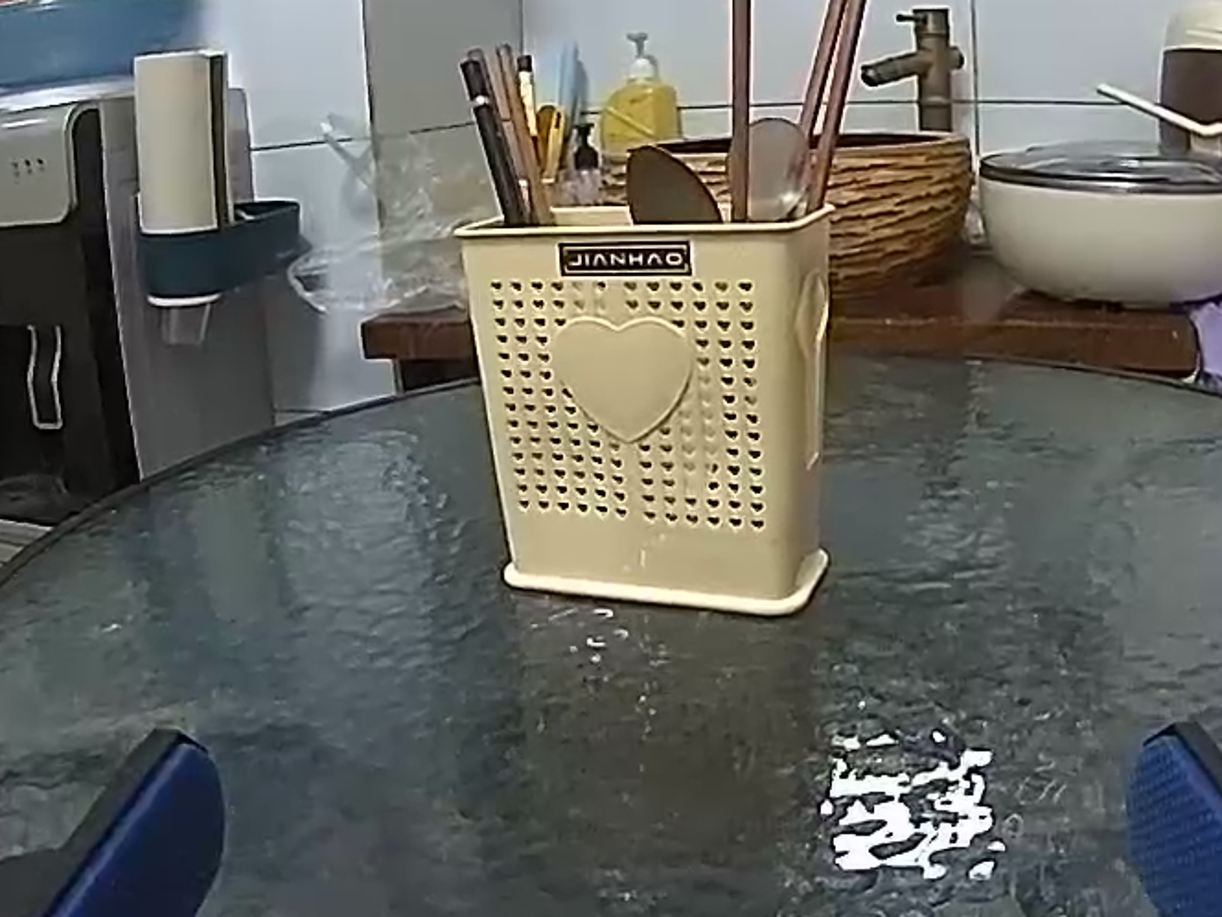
- To shove the basket at pixel column 902, row 185 toward the middle of the image, which side of it do you press on, left or right?
A: left
B: right
- B
- Would lifting the basket at pixel column 902, row 185 straight up in the picture leave it on the left side of the image?
A: no
B: yes
- A
